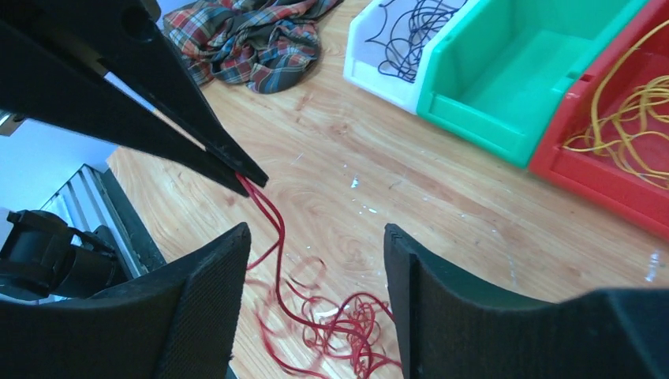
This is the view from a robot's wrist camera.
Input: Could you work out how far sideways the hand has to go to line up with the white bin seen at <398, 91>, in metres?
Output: Right 0.077 m.
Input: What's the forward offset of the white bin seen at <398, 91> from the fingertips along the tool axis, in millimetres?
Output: About 233 mm.
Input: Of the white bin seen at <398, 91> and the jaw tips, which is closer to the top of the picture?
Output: The white bin seen at <398, 91>.
